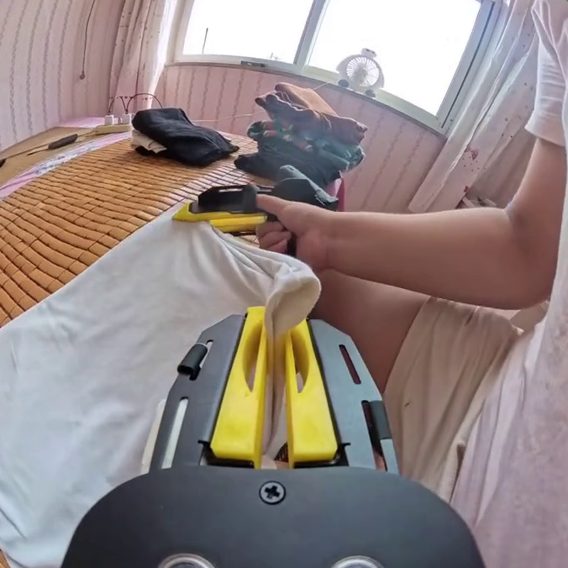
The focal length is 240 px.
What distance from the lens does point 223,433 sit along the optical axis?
59 mm

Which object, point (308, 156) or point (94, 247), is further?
point (308, 156)

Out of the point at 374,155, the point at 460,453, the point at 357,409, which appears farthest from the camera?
the point at 374,155

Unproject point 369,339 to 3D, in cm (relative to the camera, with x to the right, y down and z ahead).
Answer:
(10.6, 6.7, 27.6)

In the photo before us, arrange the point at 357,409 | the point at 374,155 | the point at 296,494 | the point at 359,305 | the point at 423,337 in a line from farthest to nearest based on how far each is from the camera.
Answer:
the point at 374,155 → the point at 359,305 → the point at 423,337 → the point at 357,409 → the point at 296,494

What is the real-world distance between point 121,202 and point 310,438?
0.596m

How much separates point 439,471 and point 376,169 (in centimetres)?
164.0

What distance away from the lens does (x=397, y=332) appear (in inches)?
9.87

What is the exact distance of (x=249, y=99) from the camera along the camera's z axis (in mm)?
1346

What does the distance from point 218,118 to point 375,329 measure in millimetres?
1836

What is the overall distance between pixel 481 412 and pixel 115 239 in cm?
55.2

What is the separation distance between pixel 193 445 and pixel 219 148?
2.819ft

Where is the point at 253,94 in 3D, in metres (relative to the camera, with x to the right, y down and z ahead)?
(-0.203, -1.294, 1.321)

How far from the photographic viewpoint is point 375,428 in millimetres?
63

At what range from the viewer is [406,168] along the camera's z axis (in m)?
1.340

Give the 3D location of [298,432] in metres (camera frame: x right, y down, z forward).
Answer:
(0.004, 0.043, 0.061)

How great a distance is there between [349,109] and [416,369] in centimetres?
160.7

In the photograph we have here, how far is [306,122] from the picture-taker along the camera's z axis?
58.6cm

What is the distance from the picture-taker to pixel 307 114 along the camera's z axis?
56.3 centimetres

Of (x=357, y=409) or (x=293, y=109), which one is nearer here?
(x=357, y=409)

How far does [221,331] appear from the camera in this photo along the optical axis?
98mm

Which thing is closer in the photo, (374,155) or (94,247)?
(94,247)

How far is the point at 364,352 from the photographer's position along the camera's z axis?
0.911ft
